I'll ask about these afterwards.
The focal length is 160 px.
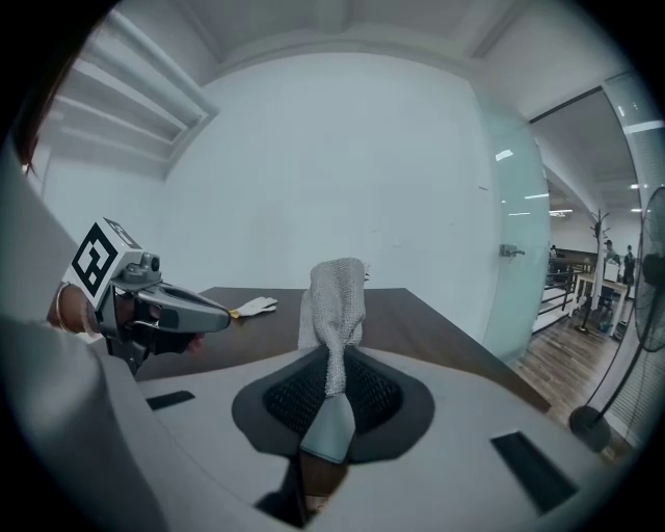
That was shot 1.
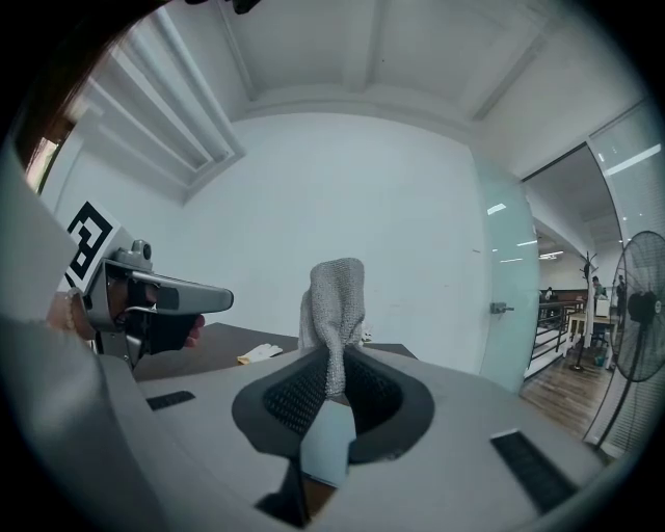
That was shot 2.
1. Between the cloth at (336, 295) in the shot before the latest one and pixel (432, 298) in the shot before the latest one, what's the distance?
101.6 cm
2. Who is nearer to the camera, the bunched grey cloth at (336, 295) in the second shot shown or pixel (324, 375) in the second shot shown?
pixel (324, 375) in the second shot shown
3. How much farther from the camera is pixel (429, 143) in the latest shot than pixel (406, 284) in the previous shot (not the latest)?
23.2 cm
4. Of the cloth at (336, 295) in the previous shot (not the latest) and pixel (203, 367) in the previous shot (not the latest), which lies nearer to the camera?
the cloth at (336, 295) in the previous shot (not the latest)
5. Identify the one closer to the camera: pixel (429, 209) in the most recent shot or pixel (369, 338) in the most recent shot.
pixel (369, 338) in the most recent shot
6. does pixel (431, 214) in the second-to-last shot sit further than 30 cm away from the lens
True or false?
true
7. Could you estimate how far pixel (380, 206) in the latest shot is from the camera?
102.1 cm
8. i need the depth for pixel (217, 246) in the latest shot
96.3 cm
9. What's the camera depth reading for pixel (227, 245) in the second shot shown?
96.5 cm
